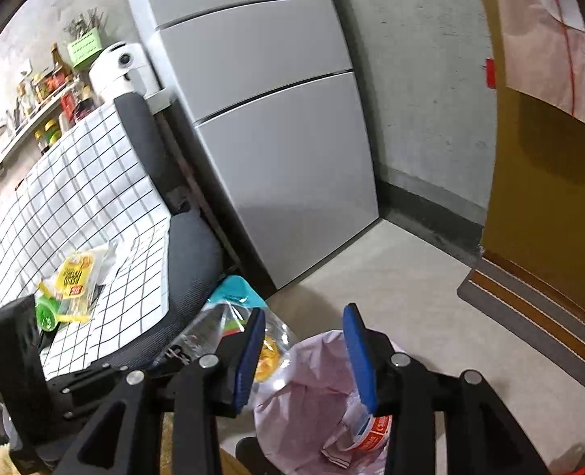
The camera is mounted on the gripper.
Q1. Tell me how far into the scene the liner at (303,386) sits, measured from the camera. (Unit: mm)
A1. roughly 394 mm

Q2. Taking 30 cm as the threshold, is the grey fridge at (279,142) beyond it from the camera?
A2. yes

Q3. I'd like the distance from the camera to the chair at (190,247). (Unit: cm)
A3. roughly 36.7 cm

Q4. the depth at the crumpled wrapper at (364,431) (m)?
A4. roughly 0.350 m

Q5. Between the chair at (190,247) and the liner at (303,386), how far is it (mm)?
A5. roughly 309 mm

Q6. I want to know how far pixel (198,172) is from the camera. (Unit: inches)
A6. roughly 27.5 in

